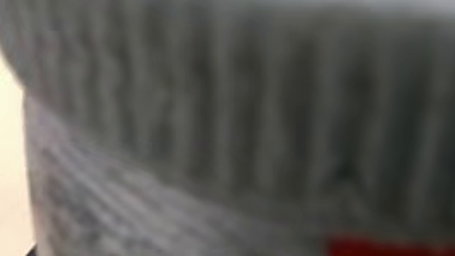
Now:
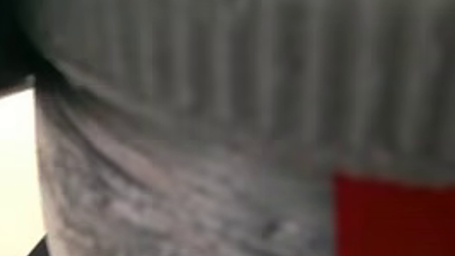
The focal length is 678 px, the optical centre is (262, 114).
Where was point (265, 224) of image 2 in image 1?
moved
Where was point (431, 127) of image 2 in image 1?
moved
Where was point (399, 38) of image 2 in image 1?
moved
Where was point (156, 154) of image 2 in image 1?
moved
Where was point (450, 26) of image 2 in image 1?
moved
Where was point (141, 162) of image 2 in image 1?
moved
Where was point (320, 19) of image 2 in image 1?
moved
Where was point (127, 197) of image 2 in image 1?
moved
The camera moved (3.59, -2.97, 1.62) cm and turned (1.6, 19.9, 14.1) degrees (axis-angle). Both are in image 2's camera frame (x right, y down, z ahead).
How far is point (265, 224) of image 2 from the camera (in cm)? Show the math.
Match in image 1: it moved, so can't triangulate
Depth by eye ≈ 5.0 cm
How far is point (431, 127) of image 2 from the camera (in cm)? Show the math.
Match in image 1: it moved, so can't triangulate
Depth by eye ≈ 4.5 cm
